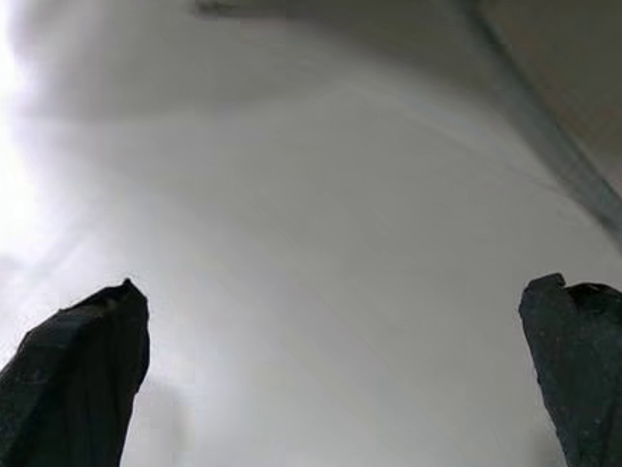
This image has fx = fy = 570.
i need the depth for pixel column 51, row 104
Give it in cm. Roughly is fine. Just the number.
71
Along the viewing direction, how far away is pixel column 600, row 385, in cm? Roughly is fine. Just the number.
8
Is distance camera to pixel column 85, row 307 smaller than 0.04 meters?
No
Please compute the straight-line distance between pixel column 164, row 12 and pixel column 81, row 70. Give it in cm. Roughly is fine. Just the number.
13
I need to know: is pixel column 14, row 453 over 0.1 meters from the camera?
No
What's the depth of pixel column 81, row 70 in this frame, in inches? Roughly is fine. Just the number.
28
